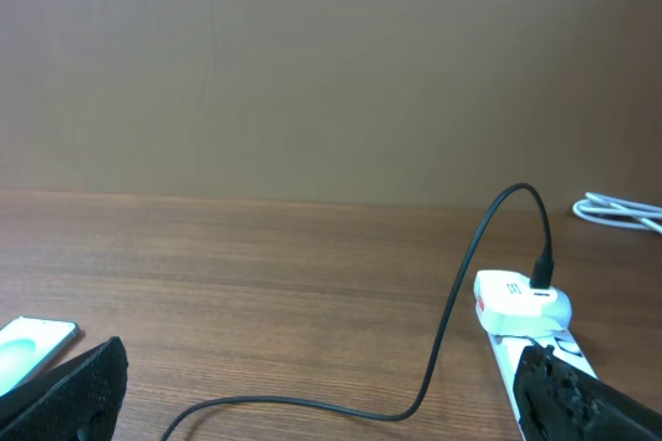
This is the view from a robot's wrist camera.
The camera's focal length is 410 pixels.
Tell me how much farther the gripper must advance to line up with the phone at pixel [9, 359]. Answer in a sentence. The forward offset of the phone at pixel [9, 359] from the gripper's fingertips along the gripper's pointing direction is 179 millimetres.
The phone at pixel [9, 359] on the left side of the tool? yes
